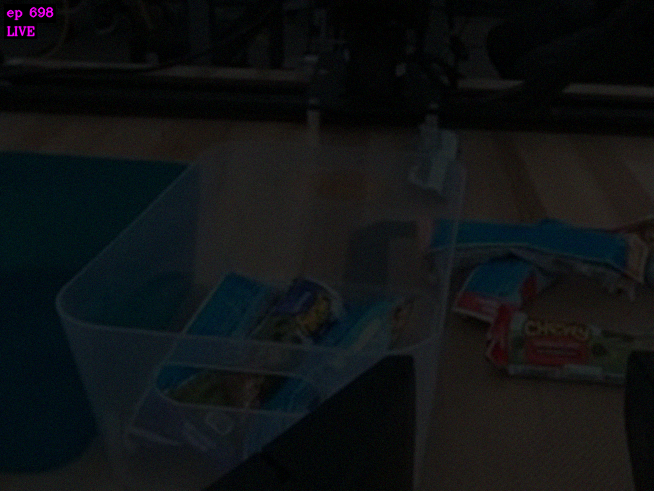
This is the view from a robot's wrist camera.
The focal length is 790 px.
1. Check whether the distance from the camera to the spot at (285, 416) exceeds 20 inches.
no
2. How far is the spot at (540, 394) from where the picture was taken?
about 14.6 inches
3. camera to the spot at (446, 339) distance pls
about 16.4 inches
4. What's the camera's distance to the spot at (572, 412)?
about 14.1 inches
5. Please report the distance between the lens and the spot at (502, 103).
about 29.2 inches
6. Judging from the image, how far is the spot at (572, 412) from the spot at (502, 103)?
about 17.4 inches
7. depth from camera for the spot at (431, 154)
about 24.3 inches
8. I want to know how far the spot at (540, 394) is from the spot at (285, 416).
about 5.8 inches
